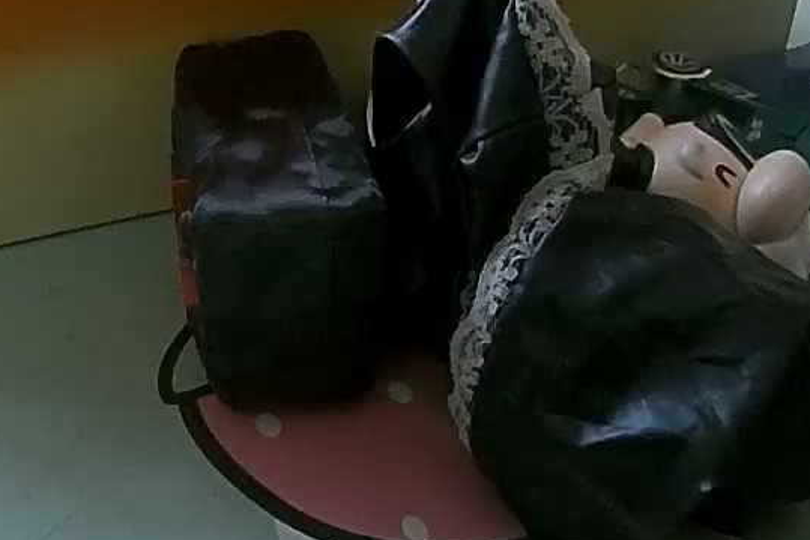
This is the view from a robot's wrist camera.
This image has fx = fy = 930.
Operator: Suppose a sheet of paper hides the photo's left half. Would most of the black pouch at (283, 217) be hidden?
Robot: Yes.
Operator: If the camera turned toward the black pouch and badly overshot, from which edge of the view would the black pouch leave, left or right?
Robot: Right.
